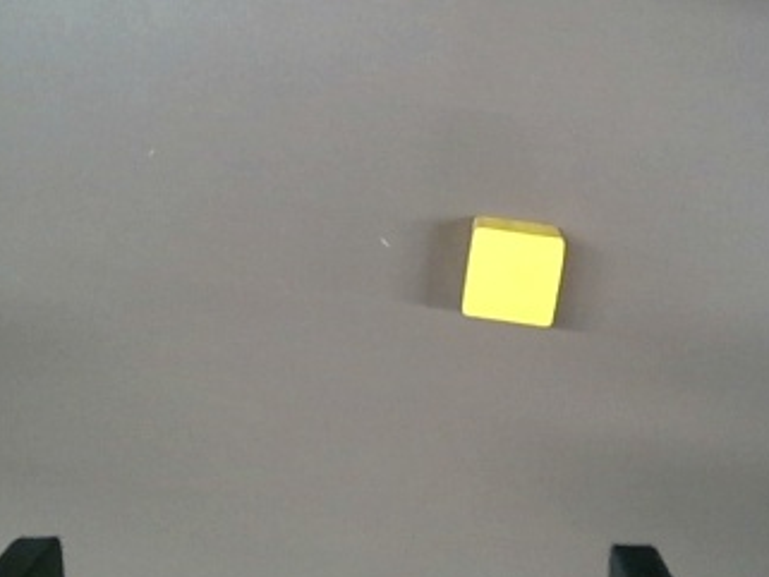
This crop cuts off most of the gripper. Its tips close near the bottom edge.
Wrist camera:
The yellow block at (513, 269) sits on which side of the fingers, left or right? Right, I think.
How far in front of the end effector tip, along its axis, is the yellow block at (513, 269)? Around 345 mm to go.
